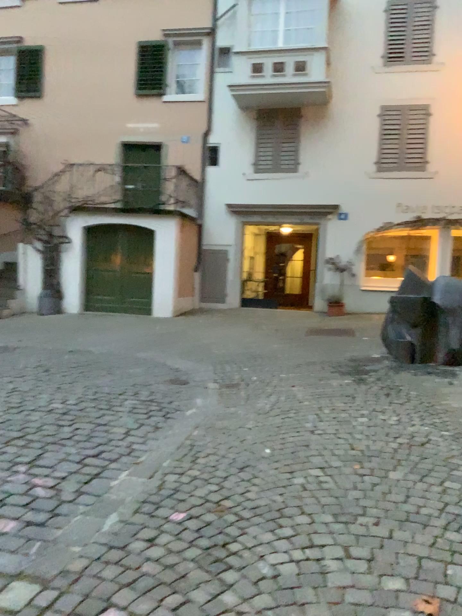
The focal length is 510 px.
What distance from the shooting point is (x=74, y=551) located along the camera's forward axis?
232cm

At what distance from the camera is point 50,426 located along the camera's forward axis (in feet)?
13.0

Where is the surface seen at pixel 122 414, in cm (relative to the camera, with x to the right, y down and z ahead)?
(-92, 96, 440)

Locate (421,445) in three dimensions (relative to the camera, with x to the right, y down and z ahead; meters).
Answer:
(1.38, 1.04, 3.72)

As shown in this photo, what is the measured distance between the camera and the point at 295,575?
214cm

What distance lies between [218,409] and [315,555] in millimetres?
2424

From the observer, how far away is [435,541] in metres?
2.42

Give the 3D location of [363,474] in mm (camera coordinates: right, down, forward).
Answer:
(830, 1076, 3201)

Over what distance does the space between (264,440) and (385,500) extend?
1159 mm

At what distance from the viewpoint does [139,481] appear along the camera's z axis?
3070 millimetres

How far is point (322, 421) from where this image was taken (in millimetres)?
4281

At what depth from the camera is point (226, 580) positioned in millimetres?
2104

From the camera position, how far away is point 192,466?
3.31 m

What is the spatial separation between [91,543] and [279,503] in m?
1.01

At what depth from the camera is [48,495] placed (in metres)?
2.85
